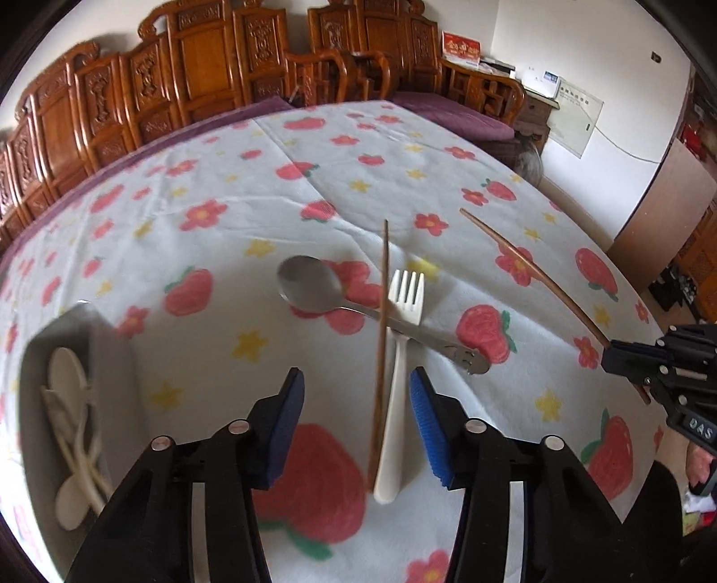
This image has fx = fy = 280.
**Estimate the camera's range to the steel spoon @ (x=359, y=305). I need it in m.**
It's roughly 0.196 m from the lens.

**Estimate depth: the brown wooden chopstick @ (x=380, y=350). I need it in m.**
That's 0.178 m.

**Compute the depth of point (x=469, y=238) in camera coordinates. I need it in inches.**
The depth is 9.9 in.

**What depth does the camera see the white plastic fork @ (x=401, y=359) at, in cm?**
That's 17.4 cm.

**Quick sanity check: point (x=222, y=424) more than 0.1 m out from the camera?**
yes

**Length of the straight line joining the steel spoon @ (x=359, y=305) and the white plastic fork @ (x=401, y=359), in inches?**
1.9 in

